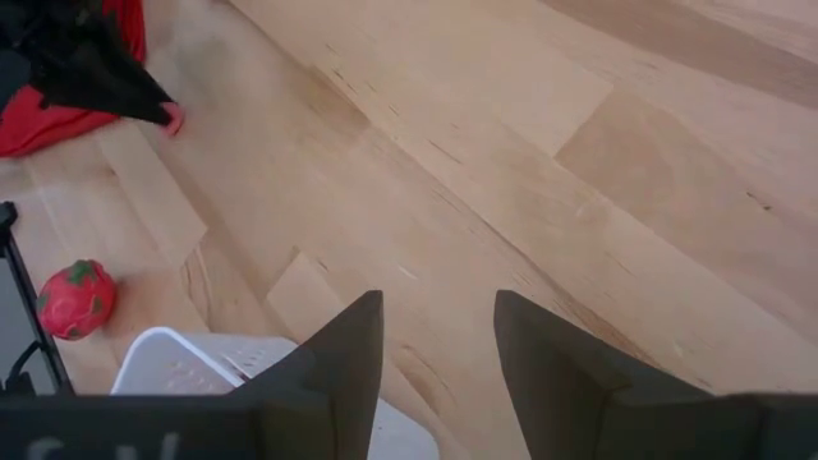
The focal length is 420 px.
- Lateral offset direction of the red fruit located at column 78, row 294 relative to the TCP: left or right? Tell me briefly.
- The red fruit located at column 78, row 294? left.
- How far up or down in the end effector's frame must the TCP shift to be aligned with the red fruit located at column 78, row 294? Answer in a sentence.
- You'd move 9.6 centimetres down.
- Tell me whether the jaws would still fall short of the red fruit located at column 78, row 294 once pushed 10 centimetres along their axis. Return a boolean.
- True
